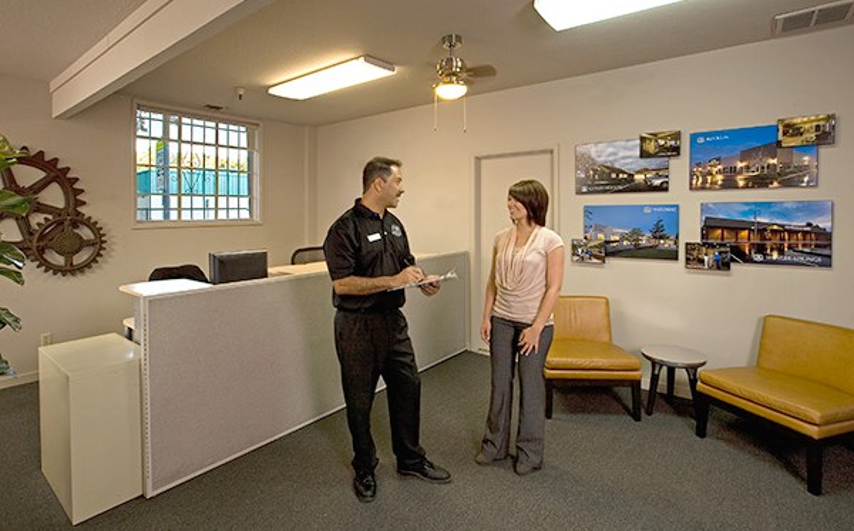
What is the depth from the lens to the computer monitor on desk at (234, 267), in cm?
276.6
